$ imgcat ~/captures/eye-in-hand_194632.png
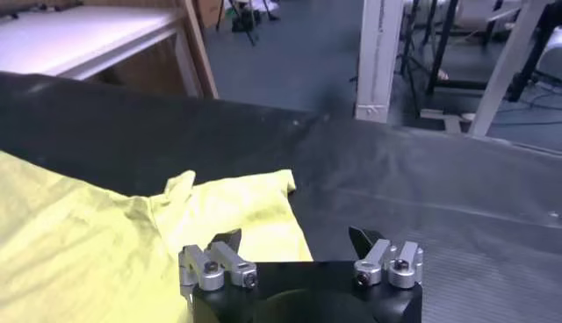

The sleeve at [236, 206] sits two hundred ninety-nine millimetres from the camera.
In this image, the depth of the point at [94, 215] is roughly three hundred five millimetres.
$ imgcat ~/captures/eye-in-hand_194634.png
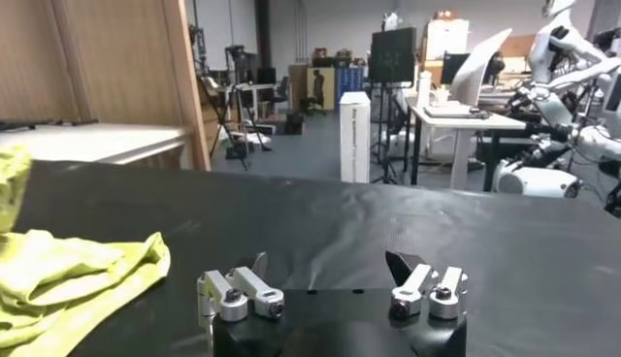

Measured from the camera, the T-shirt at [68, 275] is three hundred thirty millimetres away.
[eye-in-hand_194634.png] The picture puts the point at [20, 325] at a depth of two hundred eighty millimetres.
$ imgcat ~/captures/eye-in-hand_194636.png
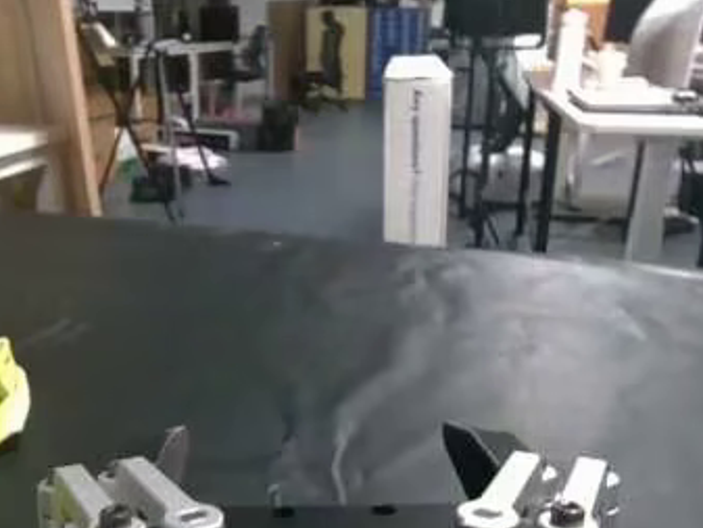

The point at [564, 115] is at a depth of one thousand four hundred sixteen millimetres.
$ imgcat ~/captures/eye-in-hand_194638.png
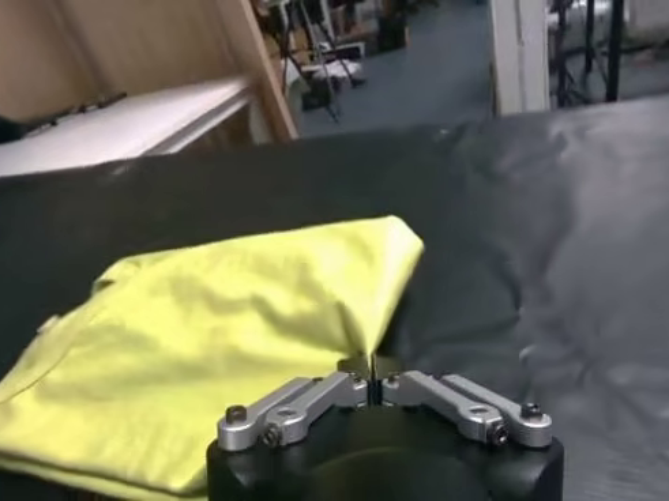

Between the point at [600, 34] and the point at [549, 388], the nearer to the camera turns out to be the point at [549, 388].
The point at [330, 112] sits three thousand three hundred sixty-seven millimetres from the camera.
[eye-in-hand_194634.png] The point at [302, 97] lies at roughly seven thousand twenty-three millimetres from the camera.
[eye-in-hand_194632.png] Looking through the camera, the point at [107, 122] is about four hundred fifty-two millimetres away.
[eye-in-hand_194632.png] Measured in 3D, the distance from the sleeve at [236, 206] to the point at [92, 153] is two hundred forty millimetres.
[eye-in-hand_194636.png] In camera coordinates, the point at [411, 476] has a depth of three hundred sixteen millimetres.
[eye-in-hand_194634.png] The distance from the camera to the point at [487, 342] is two hundred sixty-two millimetres.
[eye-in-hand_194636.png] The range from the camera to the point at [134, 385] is three hundred eighty-one millimetres.
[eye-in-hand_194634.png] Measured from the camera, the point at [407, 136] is three thousand one hundred fourteen millimetres away.
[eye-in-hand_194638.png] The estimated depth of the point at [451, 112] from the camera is two thousand eight hundred seventy-two millimetres.
